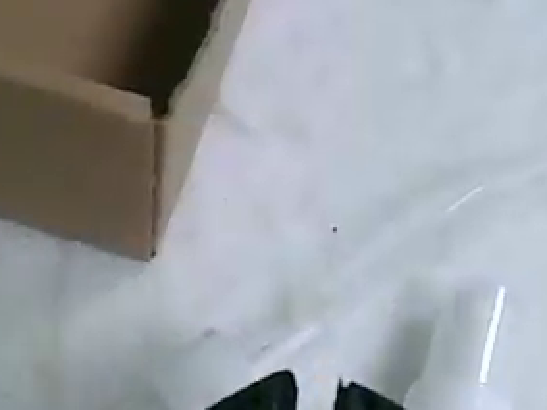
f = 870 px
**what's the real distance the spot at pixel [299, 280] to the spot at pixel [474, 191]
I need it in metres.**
0.052 m or so.

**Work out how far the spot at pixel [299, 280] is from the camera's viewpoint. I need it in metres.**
Looks like 0.197 m.

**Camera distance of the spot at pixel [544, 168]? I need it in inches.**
Somewhere near 8.7 in.

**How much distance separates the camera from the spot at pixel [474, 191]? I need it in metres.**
Somewhere near 0.216 m.

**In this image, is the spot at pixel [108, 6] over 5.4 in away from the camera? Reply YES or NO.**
YES

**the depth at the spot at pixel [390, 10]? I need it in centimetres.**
24.3 cm.

